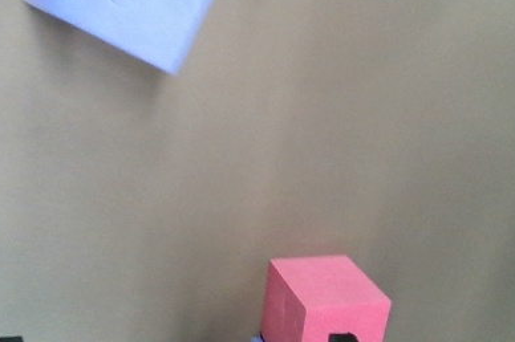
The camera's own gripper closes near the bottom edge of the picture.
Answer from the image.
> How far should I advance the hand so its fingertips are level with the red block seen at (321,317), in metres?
About 0.136 metres, forward only.
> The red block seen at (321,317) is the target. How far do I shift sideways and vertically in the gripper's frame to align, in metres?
It's 0.078 metres right and 0.055 metres down in the gripper's frame.
